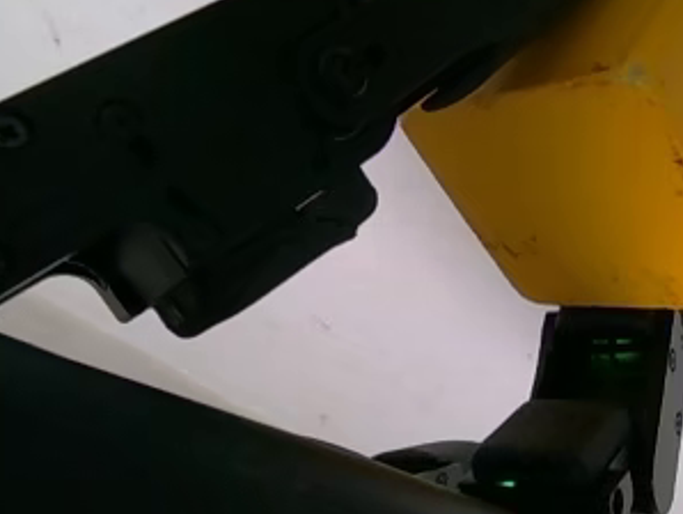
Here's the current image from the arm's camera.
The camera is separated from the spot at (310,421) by 58.4 cm.
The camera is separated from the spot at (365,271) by 34.4 cm.
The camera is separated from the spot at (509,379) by 35.7 cm.
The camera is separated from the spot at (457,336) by 34.8 cm.
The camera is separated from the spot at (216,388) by 65.0 cm.
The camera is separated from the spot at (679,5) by 10.9 cm.
